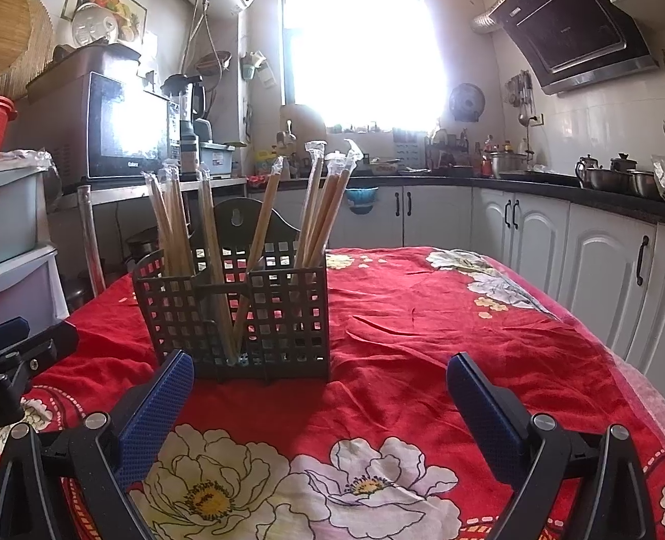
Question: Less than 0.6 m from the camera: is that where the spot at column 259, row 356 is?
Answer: Yes

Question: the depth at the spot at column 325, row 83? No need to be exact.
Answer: 2.02 m

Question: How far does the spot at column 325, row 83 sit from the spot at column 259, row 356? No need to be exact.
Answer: 2.27 m

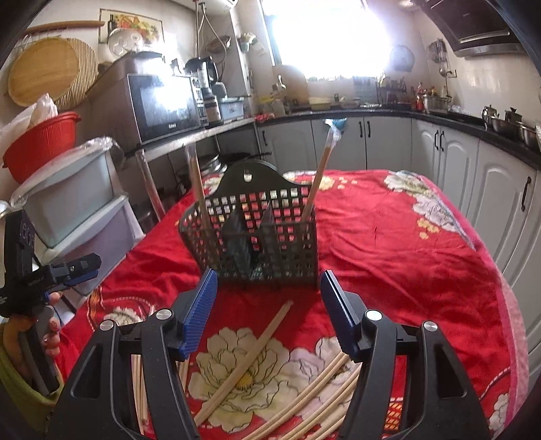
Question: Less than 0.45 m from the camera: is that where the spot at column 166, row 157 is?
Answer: No

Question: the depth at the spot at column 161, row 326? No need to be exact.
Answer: 0.07 m

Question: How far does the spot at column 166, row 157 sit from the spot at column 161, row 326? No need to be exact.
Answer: 1.24 m

